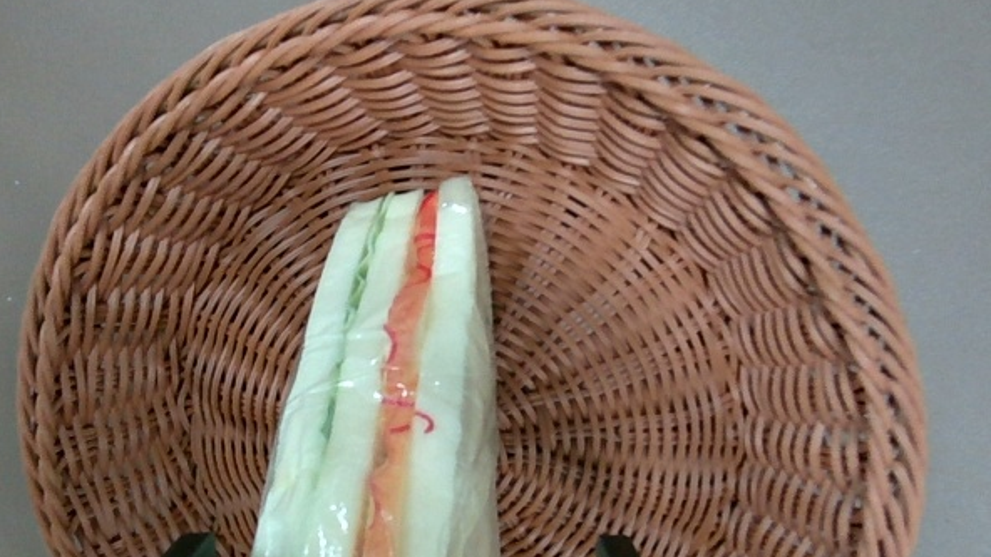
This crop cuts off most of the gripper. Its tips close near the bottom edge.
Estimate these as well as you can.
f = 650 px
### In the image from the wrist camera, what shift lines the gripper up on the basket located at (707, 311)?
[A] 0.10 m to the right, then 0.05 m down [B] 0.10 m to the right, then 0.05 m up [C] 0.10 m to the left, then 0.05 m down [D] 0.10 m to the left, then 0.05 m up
[B] 0.10 m to the right, then 0.05 m up

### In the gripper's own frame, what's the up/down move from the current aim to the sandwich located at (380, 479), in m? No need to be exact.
0.02 m up

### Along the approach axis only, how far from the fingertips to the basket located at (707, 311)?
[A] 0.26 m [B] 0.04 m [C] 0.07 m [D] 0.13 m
[C] 0.07 m

